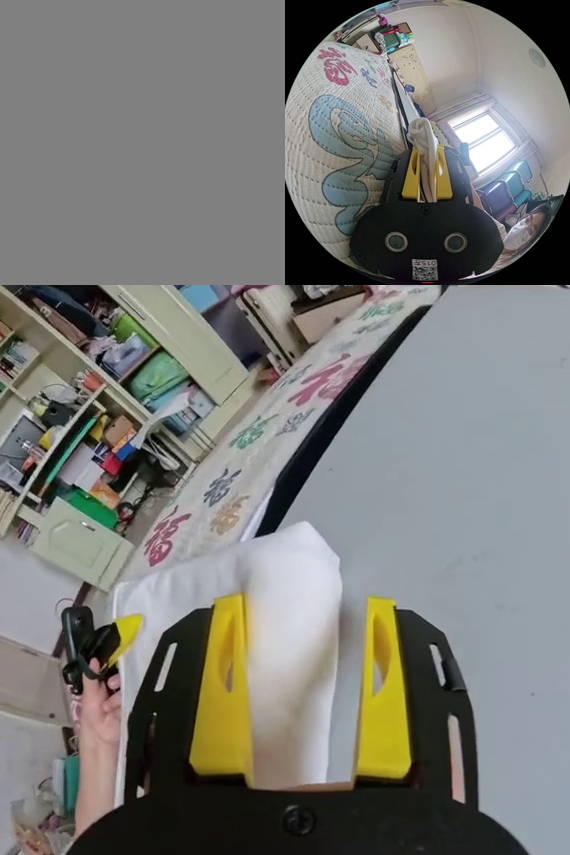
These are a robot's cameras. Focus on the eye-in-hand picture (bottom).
the grey board @ 543,517 / the spot at 191,388 distance - 323 centimeters
the spot at 93,567 / the spot at 521,471 distance - 308 centimeters
the spot at 133,431 / the spot at 88,460 distance - 59 centimeters
the spot at 515,781 / the spot at 197,386 distance - 341 centimeters
greater camera distance (the spot at 88,460, the grey board @ 543,517) - the spot at 88,460
closer: the spot at 197,386 or the spot at 521,471 - the spot at 521,471
the spot at 93,567 camera range - 244 centimeters
the spot at 191,388-the spot at 515,781 closer to camera - the spot at 515,781
